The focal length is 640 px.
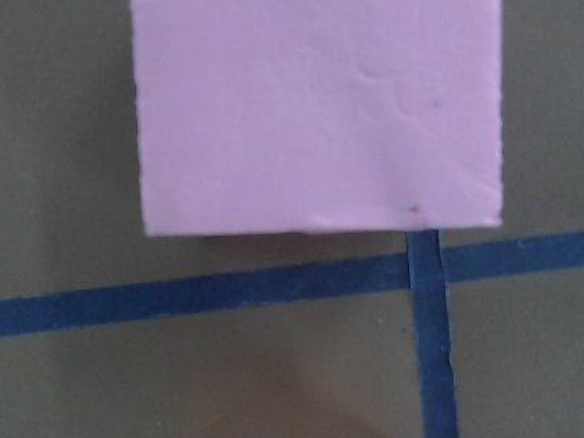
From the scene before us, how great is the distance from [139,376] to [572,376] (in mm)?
118

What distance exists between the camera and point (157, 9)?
0.355 ft

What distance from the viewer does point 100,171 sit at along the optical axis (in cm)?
16.5

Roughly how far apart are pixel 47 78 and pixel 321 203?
0.296 ft

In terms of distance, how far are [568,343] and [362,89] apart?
0.11 meters

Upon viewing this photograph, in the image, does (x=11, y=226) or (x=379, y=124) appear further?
(x=11, y=226)

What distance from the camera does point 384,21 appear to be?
0.367 ft

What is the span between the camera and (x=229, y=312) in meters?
0.17

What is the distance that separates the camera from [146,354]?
167 mm

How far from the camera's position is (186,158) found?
11.0cm

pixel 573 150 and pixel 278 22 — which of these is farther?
pixel 573 150

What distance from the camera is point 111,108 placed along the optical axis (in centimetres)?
16.5

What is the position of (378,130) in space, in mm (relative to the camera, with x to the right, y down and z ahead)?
(15, -15, 112)

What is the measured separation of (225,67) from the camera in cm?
11.0

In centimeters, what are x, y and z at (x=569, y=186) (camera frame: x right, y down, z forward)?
(7.4, -0.9, 17.8)

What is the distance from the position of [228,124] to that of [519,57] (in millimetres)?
99

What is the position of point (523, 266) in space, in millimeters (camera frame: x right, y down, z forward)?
(63, 13, 177)

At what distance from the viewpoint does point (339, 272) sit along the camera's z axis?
17.2 cm

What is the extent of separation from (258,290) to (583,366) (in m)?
0.09

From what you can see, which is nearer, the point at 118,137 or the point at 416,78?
the point at 416,78

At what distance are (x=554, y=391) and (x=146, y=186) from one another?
13.1cm
